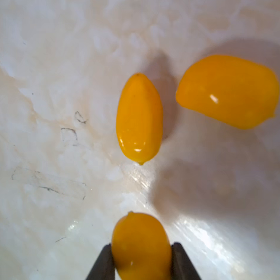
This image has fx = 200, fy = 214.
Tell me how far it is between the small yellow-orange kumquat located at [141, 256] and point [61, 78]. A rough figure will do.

roughly 10 cm

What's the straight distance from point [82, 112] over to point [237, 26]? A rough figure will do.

roughly 9 cm

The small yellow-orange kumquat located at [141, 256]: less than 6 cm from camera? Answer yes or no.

no

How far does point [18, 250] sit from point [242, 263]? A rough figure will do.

roughly 18 cm

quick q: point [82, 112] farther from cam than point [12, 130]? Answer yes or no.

no

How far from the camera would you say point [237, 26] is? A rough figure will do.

roughly 9 cm

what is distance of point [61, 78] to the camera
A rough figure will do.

roughly 12 cm

